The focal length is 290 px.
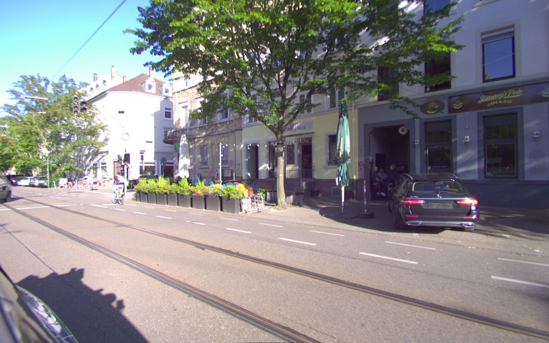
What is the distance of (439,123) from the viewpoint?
40.8ft

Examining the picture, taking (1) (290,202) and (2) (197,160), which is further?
(2) (197,160)

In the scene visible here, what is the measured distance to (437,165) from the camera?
12562 millimetres

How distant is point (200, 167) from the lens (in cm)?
2372

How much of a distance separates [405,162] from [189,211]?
1227cm

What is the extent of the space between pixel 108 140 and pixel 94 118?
128 inches

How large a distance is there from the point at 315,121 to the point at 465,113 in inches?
286

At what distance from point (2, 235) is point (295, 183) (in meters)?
12.0

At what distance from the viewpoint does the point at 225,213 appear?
37.4ft

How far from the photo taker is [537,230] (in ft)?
22.5

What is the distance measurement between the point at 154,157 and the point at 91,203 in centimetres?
2444

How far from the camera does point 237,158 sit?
814 inches

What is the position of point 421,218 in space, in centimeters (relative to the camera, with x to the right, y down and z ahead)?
(353, 109, 667)

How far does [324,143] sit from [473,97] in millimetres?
7057

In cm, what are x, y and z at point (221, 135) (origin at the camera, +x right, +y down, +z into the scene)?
(-374, -261, 2193)

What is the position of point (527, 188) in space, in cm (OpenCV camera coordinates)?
(940, 63, 1044)

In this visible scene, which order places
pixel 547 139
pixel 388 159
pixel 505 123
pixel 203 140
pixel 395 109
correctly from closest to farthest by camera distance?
pixel 547 139 → pixel 505 123 → pixel 395 109 → pixel 388 159 → pixel 203 140

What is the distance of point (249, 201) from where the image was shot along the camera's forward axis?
11904 millimetres

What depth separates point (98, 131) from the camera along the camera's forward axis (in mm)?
35204

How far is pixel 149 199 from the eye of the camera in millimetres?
15935

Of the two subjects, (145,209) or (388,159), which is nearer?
(145,209)

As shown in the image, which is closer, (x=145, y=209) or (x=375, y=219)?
(x=375, y=219)

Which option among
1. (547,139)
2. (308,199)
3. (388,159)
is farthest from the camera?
(388,159)
